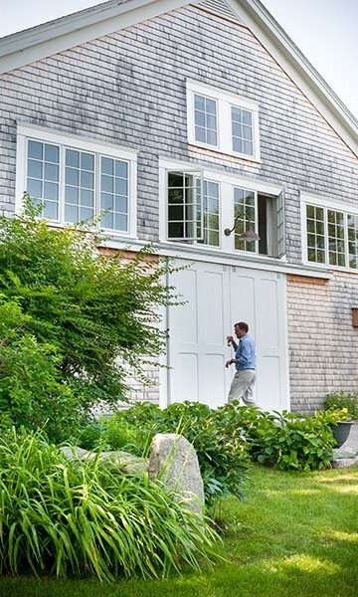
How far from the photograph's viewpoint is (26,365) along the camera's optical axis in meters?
4.41

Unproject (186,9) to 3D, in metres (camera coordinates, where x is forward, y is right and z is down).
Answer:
(11.71, 0.13, -5.20)

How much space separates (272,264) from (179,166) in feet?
8.56

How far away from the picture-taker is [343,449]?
26.2ft

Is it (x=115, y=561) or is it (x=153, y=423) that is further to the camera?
(x=153, y=423)

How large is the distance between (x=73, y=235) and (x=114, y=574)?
4.04 m

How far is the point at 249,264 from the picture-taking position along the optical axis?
11.8m

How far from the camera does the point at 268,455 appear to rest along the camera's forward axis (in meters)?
7.15

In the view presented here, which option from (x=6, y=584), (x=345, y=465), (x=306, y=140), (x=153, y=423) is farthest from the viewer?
(x=306, y=140)

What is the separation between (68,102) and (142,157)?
1.50 metres

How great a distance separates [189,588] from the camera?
316cm

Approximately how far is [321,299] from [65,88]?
6.44 meters

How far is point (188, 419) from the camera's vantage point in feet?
17.8

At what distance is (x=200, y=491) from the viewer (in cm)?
390

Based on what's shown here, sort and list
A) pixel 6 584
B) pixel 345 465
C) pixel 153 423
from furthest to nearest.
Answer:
pixel 345 465 → pixel 153 423 → pixel 6 584

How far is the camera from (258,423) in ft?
24.0

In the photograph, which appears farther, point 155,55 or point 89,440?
point 155,55

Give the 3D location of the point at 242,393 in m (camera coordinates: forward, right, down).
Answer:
(9.66, 0.94, 1.41)

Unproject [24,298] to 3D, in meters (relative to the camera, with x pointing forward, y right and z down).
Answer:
(5.50, -1.31, 0.00)

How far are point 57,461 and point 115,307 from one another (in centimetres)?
290

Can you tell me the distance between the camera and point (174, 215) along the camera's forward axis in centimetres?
1095

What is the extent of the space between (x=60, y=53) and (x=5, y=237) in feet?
15.6
